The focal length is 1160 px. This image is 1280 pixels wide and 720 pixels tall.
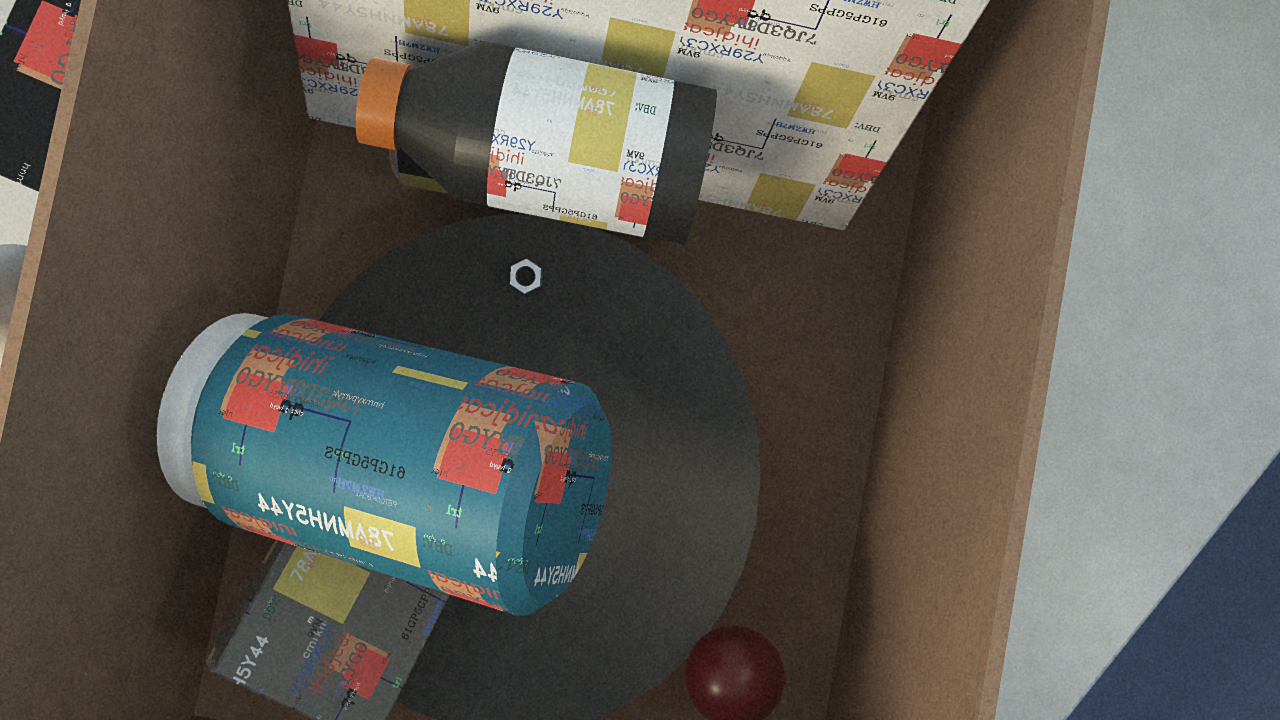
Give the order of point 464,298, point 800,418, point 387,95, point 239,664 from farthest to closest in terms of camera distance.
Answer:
point 800,418 → point 464,298 → point 239,664 → point 387,95

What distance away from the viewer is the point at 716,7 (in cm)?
37.9

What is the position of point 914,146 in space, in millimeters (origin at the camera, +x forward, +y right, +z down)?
(562, 133, -103)

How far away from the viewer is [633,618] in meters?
0.485

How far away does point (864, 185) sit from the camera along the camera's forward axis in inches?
18.00

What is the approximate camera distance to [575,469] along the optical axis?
0.384 metres

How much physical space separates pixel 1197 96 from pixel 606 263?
12.11 inches

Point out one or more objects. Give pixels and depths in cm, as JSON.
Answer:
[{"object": "bottle", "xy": [547, 135], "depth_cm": 38.2}, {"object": "ball", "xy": [734, 675], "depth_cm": 44.1}]

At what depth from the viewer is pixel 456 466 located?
35.7 centimetres

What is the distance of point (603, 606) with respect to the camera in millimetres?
493

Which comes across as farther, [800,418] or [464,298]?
[800,418]

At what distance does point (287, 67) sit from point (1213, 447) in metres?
0.464

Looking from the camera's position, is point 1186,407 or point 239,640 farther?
point 1186,407

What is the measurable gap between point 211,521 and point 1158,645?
2.402ft

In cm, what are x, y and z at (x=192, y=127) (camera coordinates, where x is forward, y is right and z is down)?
(42.6, -16.4, -8.5)

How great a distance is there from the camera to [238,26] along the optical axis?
0.451 meters

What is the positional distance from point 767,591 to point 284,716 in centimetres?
23.4

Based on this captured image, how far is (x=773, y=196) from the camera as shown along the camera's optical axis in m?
0.473
